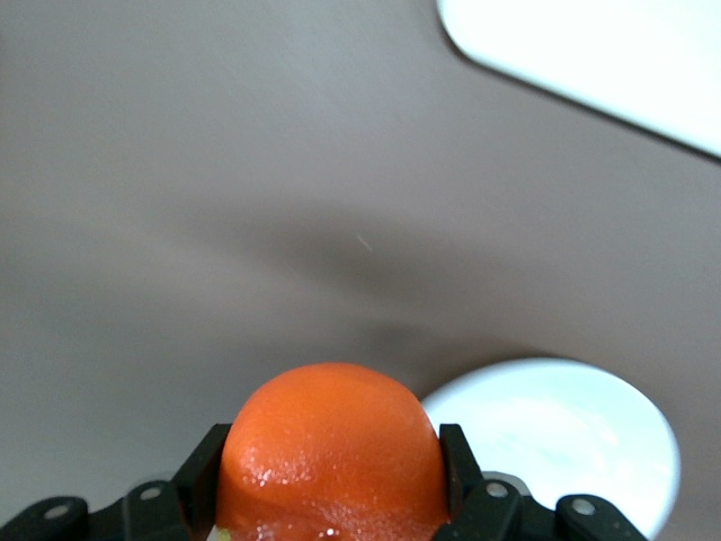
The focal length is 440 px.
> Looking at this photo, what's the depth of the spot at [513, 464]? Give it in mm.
The depth is 350 millimeters.
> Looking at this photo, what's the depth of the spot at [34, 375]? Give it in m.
The spot at [34, 375] sits about 0.31 meters away.
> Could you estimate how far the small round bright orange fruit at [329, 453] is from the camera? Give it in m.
Somewhere near 0.12 meters.
